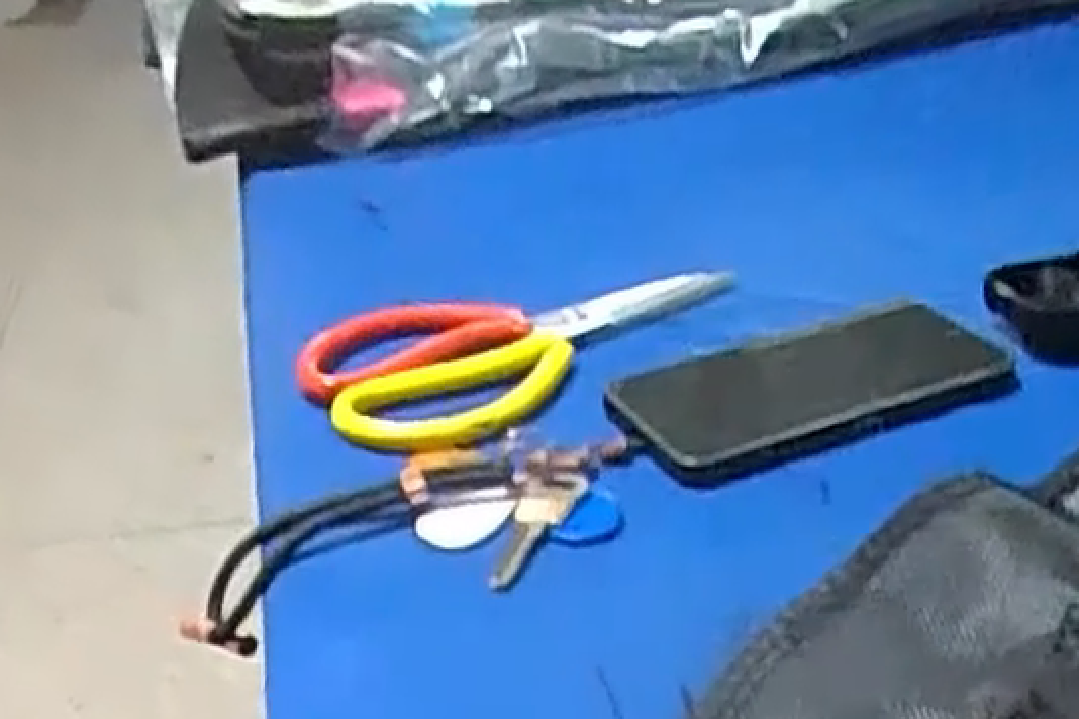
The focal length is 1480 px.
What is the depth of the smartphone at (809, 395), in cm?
62.0
